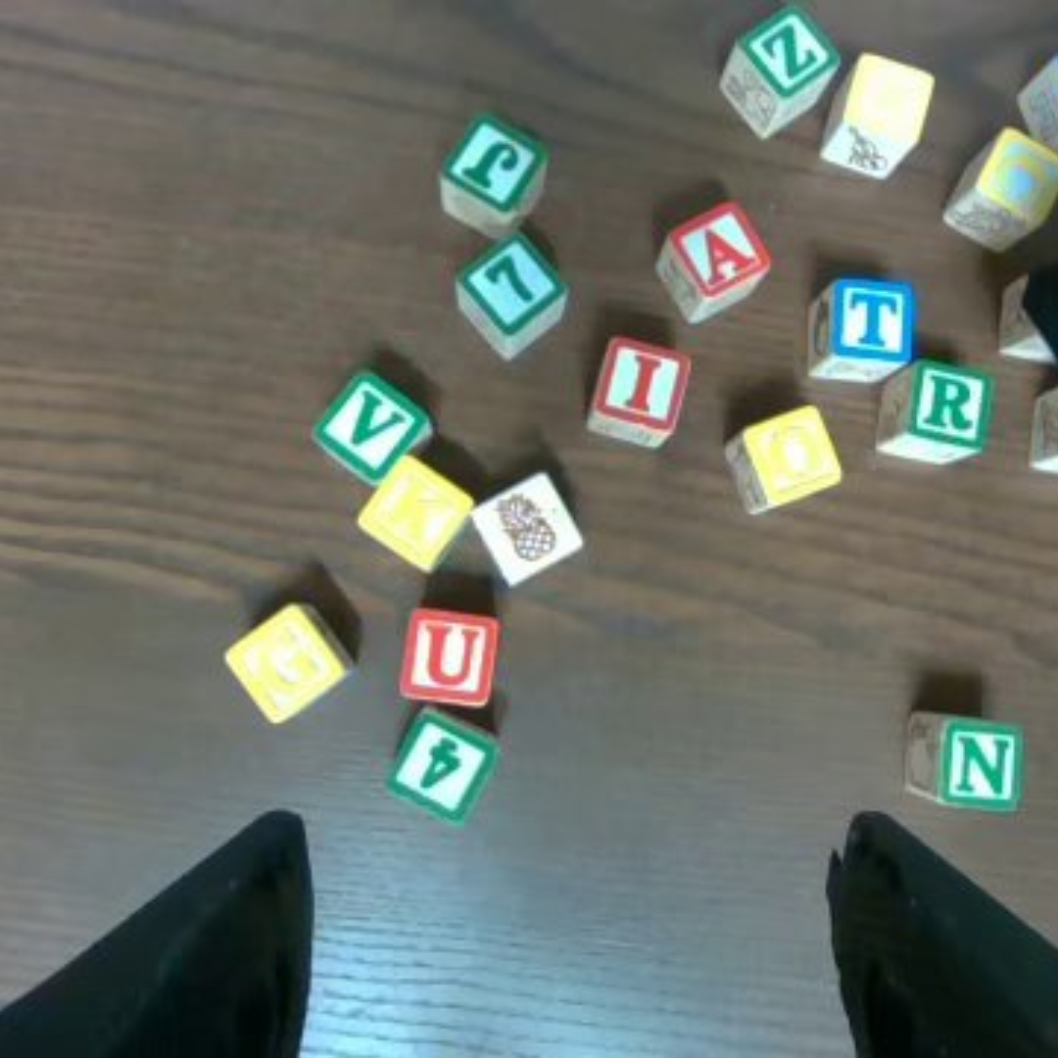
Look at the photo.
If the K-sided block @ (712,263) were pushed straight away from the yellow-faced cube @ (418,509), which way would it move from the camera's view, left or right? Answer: right
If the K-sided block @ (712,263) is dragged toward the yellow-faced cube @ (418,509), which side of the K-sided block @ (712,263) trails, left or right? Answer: right
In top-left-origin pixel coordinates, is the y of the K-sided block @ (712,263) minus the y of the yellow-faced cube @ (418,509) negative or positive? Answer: negative
